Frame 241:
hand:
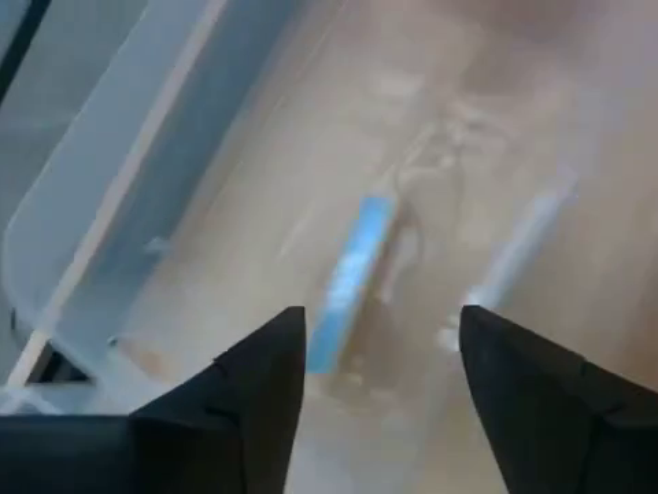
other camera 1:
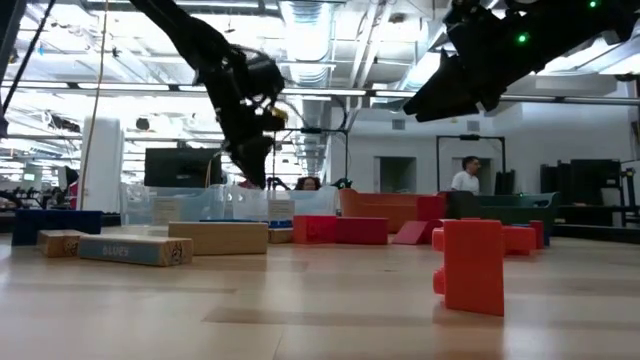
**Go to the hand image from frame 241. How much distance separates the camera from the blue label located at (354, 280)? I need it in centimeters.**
That's 19.5 centimeters.

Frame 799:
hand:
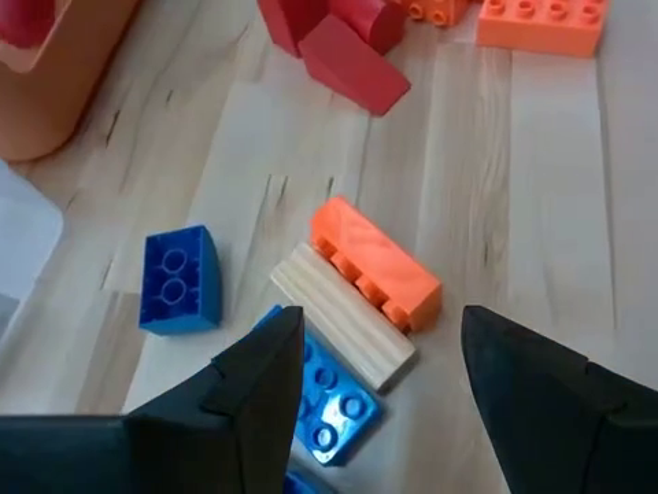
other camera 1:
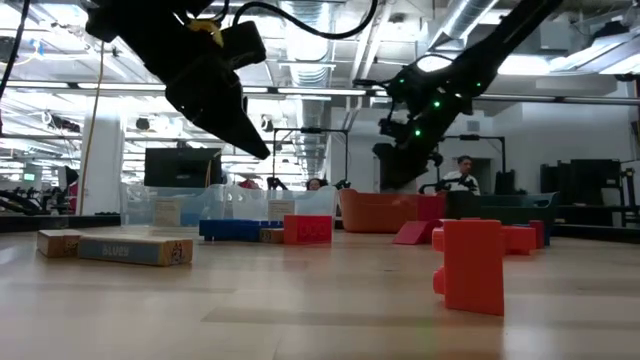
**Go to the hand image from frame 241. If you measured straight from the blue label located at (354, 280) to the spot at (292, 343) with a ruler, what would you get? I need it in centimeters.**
Best guess: 11.0 centimeters.

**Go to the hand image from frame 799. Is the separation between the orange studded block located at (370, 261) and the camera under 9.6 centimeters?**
No

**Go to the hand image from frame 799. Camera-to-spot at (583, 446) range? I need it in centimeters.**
That's 6.0 centimeters.

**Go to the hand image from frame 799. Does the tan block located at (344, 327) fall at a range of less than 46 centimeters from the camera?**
Yes

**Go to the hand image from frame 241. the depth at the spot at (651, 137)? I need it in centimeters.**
The camera is 17.6 centimeters from the spot at (651, 137).

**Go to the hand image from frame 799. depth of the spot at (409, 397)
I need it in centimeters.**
I'd estimate 19.2 centimeters.

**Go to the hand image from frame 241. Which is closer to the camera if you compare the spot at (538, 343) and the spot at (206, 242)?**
The spot at (538, 343) is nearer.

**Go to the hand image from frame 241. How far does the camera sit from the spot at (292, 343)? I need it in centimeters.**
Somewhere near 8.6 centimeters.

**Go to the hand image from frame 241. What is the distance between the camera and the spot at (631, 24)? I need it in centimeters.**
It's about 18.3 centimeters away.

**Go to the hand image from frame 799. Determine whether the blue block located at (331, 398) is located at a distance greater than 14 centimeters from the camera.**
Yes

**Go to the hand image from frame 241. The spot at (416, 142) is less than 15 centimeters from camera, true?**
No

